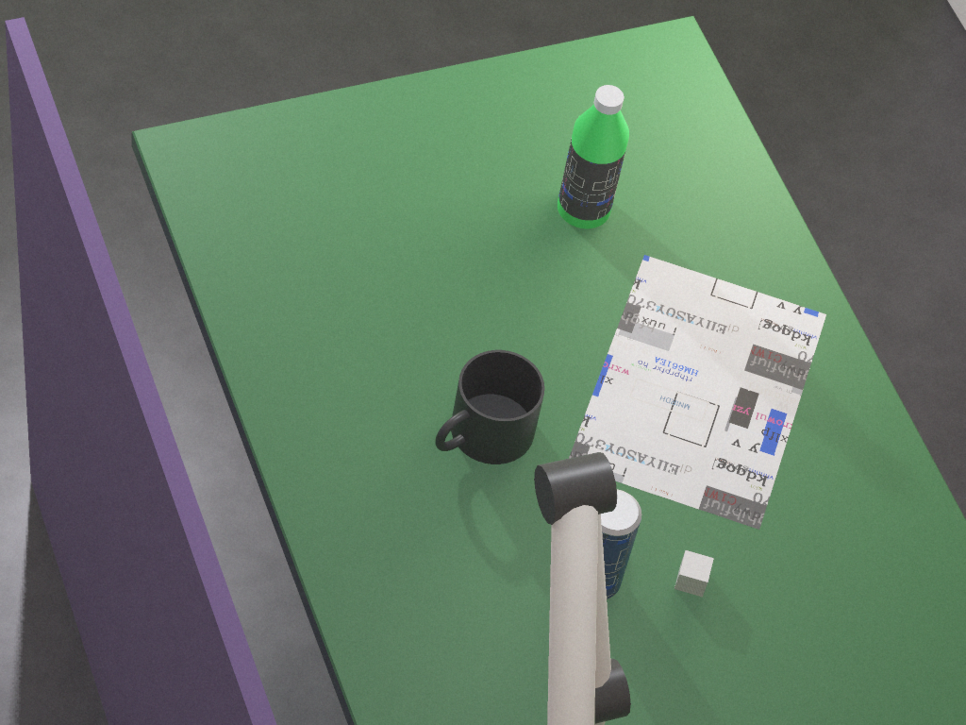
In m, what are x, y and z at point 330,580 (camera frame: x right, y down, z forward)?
(-0.152, 0.216, 2.565)

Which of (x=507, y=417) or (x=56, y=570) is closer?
(x=507, y=417)

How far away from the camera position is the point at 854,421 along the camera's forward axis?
2749 mm

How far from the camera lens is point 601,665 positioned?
7.490 feet

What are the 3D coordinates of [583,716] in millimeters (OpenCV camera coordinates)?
(85, 300, 2184)

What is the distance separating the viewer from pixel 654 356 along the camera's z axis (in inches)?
109.00

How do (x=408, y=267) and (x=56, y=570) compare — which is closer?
(x=408, y=267)

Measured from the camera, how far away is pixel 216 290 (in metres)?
2.754

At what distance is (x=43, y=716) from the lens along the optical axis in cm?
319.4

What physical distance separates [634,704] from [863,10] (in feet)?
5.982

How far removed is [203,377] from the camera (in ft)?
11.522

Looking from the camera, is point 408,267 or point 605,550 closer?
point 605,550

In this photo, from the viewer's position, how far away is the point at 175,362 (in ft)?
11.552

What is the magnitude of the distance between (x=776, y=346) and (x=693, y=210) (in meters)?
0.199

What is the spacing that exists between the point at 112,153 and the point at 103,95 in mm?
110

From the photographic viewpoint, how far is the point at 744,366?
9.102ft

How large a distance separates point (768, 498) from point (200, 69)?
147.1cm

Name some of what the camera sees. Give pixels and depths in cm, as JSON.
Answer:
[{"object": "block", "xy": [693, 573], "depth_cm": 258.3}]
